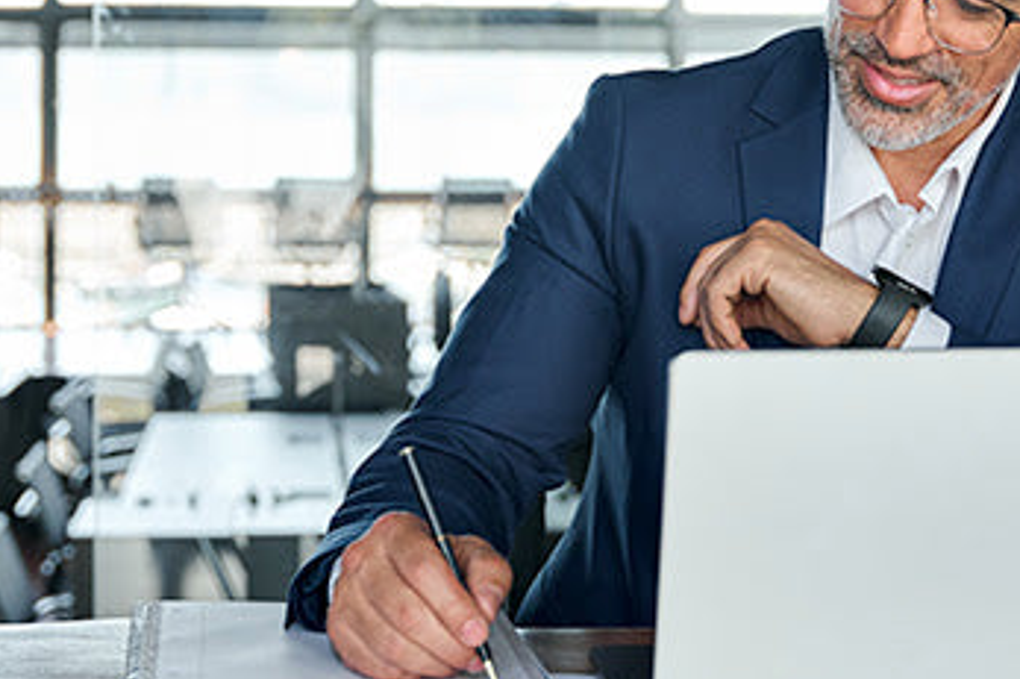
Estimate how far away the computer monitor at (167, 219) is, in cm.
434.0
